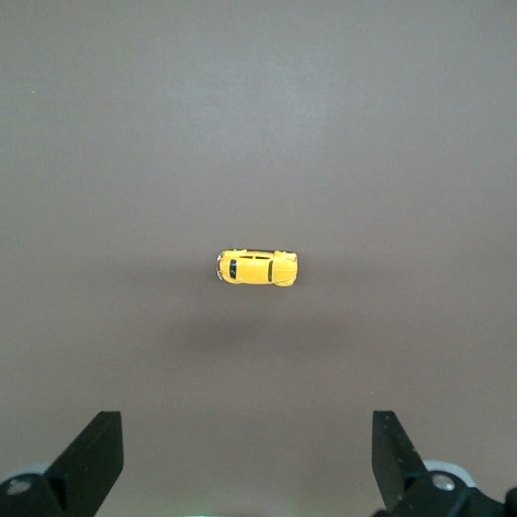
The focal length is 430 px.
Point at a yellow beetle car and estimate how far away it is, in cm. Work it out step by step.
Position in the image: (239, 267)
Opposite edges: (218, 266), (297, 268)
Apparent span = √((297 − 218)² + (268 − 266)²) = 79 px
Physical span ≈ 10.6 cm
Depth = focal length × physical span ÷ apparent span = 430 × 10.6 ÷ 79 = 57.7 cm
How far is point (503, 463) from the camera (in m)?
0.669
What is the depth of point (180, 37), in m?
0.535
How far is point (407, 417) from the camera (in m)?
0.648
